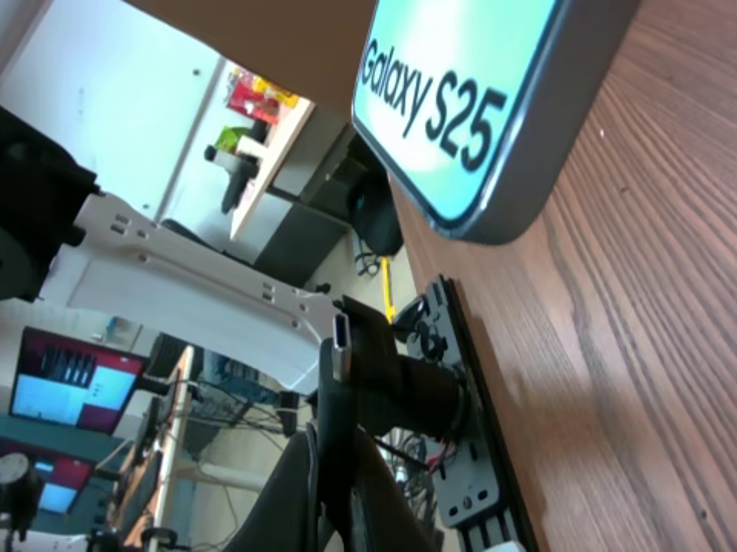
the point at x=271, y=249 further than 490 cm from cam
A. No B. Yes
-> A
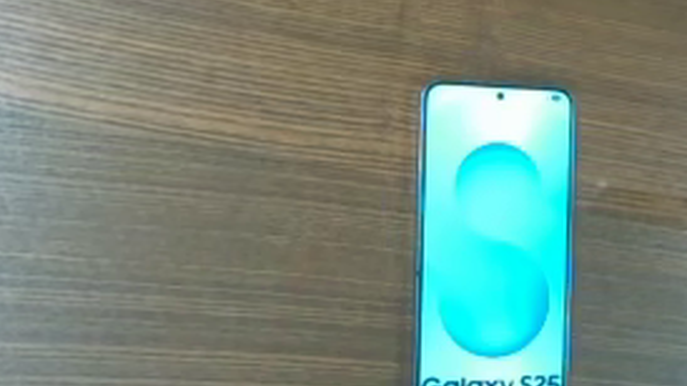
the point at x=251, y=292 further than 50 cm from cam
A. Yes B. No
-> B
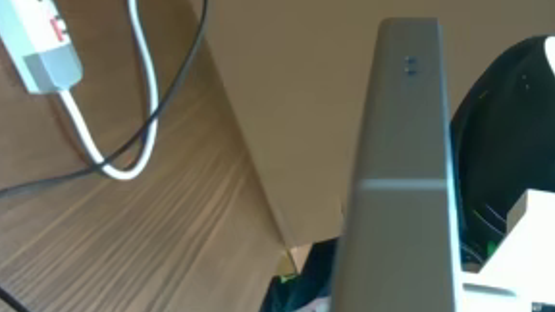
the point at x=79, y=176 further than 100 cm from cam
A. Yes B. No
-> B
